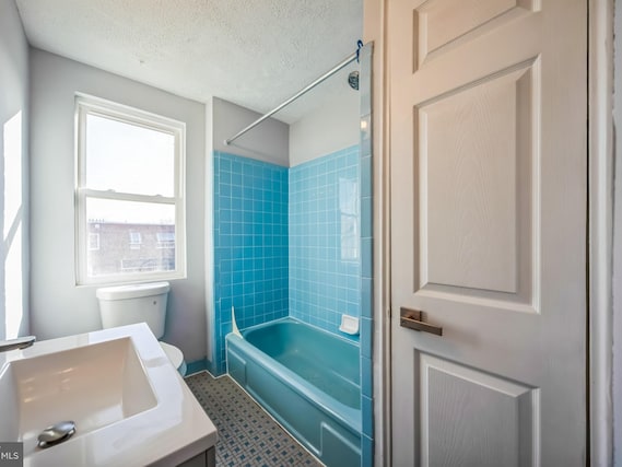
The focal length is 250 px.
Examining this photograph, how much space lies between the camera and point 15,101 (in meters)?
1.14

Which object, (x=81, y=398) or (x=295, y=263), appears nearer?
(x=81, y=398)

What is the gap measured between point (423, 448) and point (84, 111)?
267 cm

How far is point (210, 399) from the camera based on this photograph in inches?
70.7

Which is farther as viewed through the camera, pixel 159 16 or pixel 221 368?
pixel 221 368

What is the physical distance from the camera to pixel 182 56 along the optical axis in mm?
1600

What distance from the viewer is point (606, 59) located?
58cm

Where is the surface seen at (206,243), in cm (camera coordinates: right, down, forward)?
(-95, 9, 219)

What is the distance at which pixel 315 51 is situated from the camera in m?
1.64

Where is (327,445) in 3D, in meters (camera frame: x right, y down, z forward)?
(0.07, 1.08, 1.29)

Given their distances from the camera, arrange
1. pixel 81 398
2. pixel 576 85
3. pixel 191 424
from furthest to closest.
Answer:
pixel 81 398, pixel 576 85, pixel 191 424

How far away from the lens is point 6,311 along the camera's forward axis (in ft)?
3.23

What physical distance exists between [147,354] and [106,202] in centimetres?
153

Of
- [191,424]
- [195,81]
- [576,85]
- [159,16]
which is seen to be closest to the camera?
[191,424]

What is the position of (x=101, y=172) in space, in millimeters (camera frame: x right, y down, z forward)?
(-1545, -447, 1758)

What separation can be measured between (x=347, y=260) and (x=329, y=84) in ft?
4.64

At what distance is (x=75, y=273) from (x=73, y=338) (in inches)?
40.9

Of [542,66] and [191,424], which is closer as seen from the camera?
[191,424]

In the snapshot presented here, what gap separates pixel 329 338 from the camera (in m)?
2.24

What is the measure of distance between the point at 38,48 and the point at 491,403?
112 inches

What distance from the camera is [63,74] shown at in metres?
1.55

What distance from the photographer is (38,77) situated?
58.0 inches

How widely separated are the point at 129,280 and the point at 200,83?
1594 millimetres
